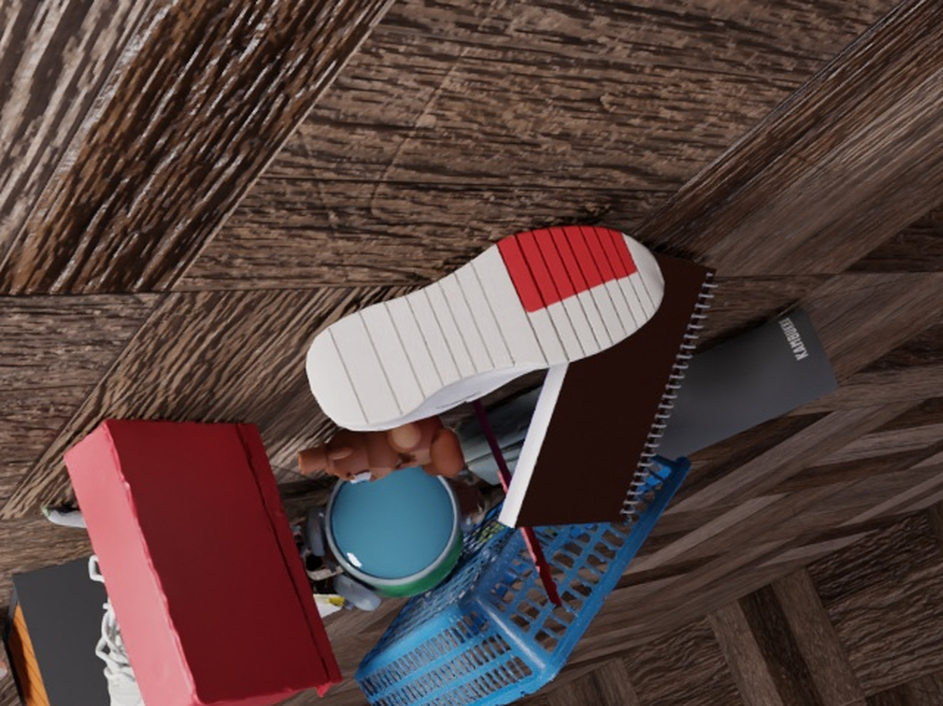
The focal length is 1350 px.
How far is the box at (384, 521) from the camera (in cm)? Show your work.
Edge pixels: (304, 541), (484, 510)
Physical size parallel to the image plane ≈ 17.5 cm
Apparent size = √((484 - 304)² + (541 - 510)²) = 183 px
Depth = focal length · physical size / apparent size = 1350 · 17.5 / 183 = 129.1 cm
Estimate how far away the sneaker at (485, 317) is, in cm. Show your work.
Edge pixels: (310, 389), (654, 256)
Physical size parallel to the image plane ≈ 25.0 cm
Apparent size = √((654 - 310)² + (389 - 256)²) = 369 px
Depth = focal length · physical size / apparent size = 1350 · 25.0 / 369 = 91.5 cm
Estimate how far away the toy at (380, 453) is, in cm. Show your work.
Edge pixels: (298, 454), (461, 448)
Physical size parallel to the image plane ≈ 13.3 cm
Apparent size = √((461 - 298)² + (454 - 448)²) = 163 px
Depth = focal length · physical size / apparent size = 1350 · 13.3 / 163 = 110.2 cm
